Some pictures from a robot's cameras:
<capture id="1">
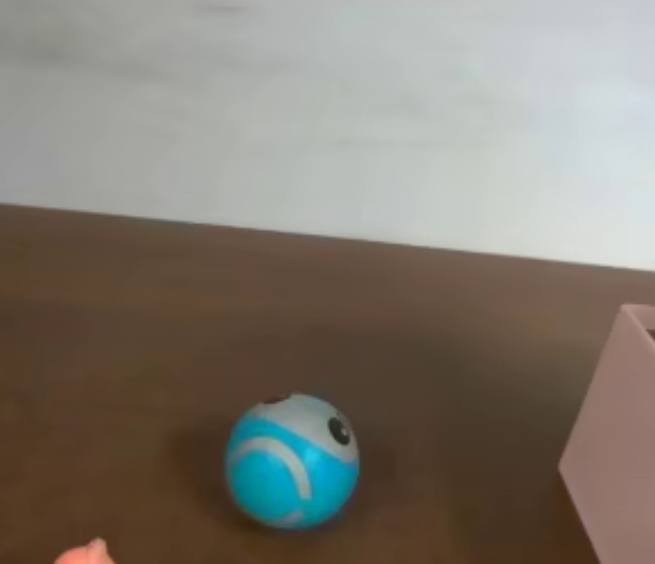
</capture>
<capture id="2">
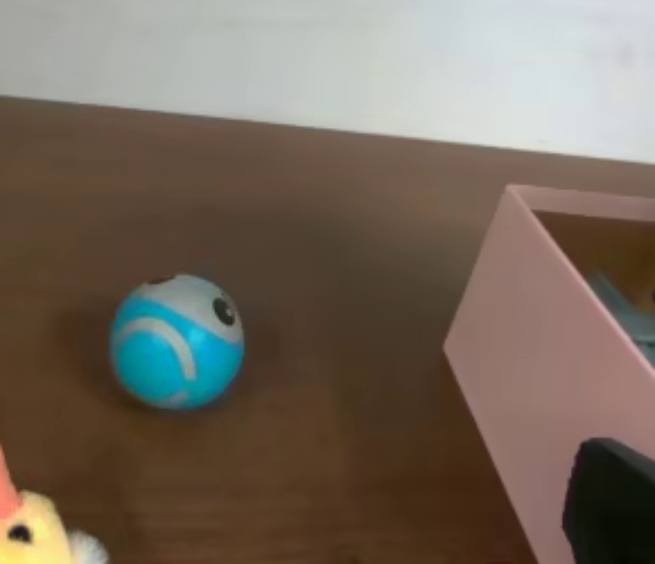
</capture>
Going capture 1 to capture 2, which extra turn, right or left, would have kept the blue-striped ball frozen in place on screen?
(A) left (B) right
A
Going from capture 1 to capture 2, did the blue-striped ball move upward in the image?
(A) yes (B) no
A
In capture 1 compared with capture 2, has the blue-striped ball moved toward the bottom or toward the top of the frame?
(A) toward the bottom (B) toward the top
A
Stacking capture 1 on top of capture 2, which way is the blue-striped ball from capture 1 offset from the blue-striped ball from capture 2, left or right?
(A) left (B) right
B
